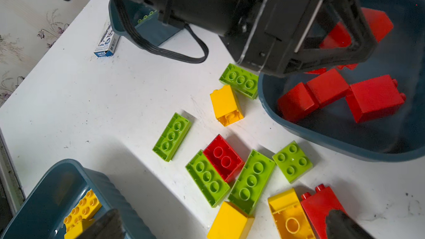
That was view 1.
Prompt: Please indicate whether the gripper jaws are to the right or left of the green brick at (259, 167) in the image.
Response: Left.

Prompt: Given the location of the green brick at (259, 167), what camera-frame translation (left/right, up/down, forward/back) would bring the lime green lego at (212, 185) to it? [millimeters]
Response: Right by 57 millimetres, then up by 26 millimetres, then back by 12 millimetres.

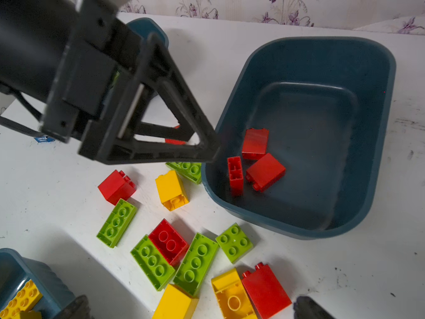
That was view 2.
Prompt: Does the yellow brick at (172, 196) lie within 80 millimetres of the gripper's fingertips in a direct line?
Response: No.

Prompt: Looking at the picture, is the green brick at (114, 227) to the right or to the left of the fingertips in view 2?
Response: Left.

